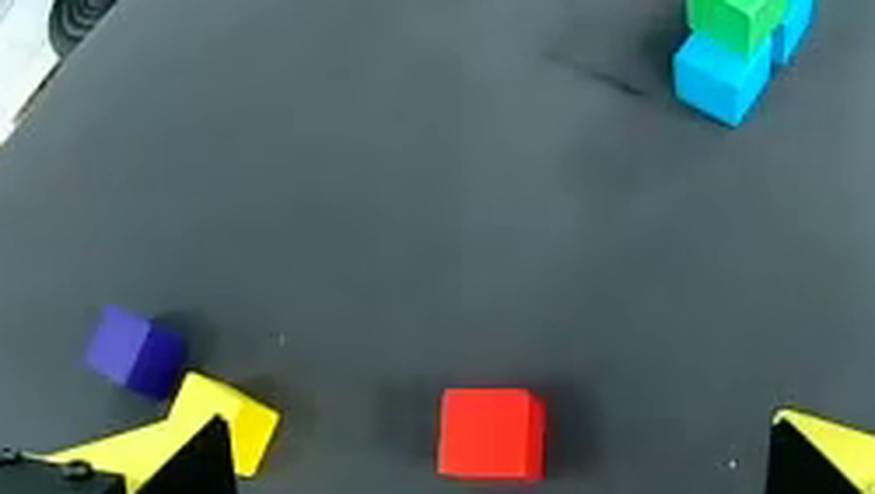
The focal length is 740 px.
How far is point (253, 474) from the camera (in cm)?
27.1
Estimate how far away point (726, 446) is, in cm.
23.7
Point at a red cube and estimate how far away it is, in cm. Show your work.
Position in the image: (488, 425)
Endpoints: (442, 436), (544, 436)
Size in pixels = 544 - 442 = 102 px
Physical size ~ 3.4 cm
Depth = focal length * physical size / size in pixels = 740 * 3.4 / 102 = 24.7 cm
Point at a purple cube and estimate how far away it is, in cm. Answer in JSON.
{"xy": [131, 348], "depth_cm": 27.8}
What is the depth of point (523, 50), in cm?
34.0
